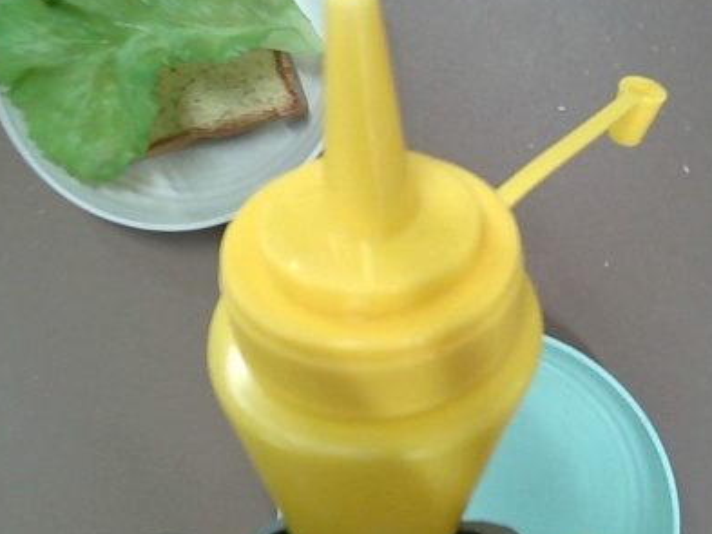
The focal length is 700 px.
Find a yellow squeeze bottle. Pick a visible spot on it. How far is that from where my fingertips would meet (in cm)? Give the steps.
Where the fingertips would meet: pixel (402, 495), depth ≈ 16.4 cm
Yellow squeeze bottle: pixel (372, 382), depth ≈ 8.0 cm
Ahead = object depth − fingertip depth = 8.0 − 16.4 = -8.4 cm
Right of the fingertips ≈ 0.2 cm
Down from the fingertips ≈ -4.4 cm
Straight-line distance = √(ahead² + right² + down²) = √((-8.4)² + 0.2² + (-4.4)²) = 9.5 cm
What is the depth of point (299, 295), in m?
0.080
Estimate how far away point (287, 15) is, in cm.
34.0
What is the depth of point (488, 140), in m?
0.357
